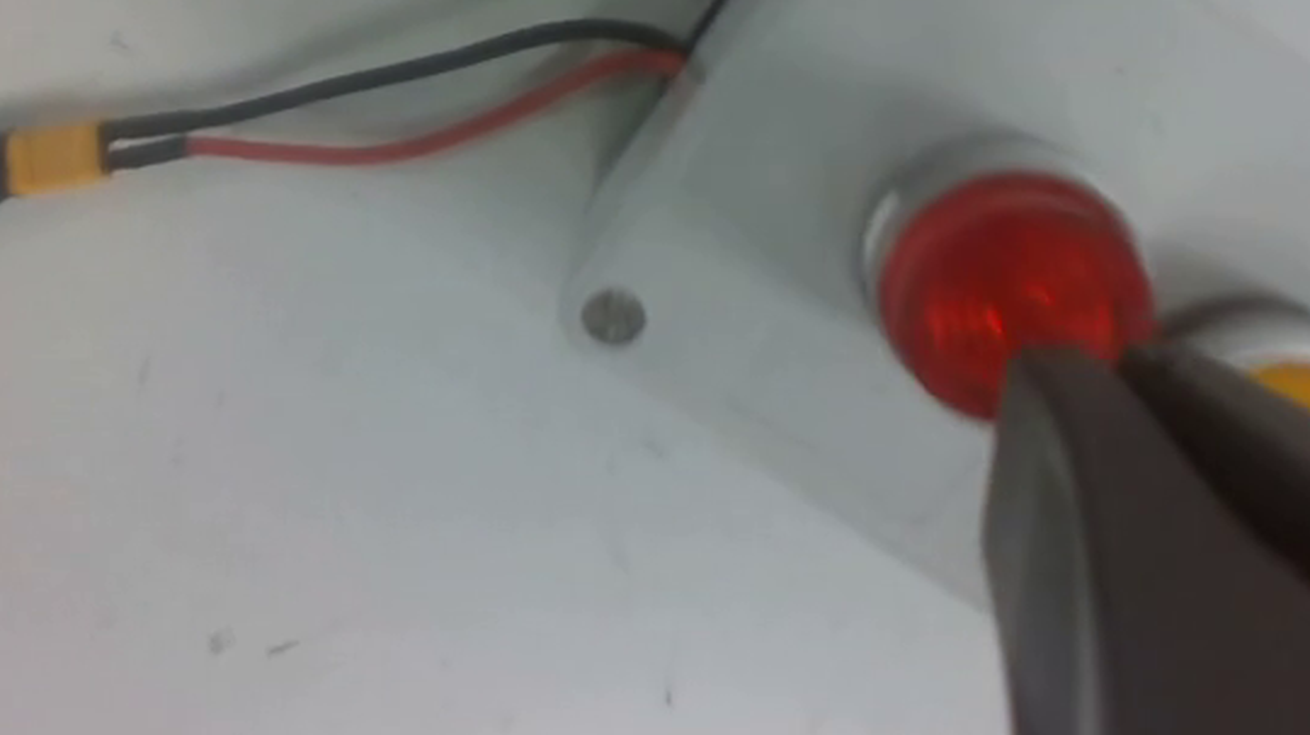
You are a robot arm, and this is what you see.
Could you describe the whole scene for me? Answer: A pale housing with a round red button or light rests on a white, slightly marked surface, with part of a similar yellow one at the right edge. A black wire and a red wire run from the housing to a yellow connector at the left. Dark gripper fingers reach in from the lower right, in front of part of the red dome.
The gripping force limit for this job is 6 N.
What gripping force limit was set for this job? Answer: 6 N
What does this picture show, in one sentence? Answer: A dark gripper is close to a round red button or light on a pale housing, which has red and black wires leading to a yellow connector.
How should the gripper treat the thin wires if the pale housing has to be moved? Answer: Gently, without pulling on them.
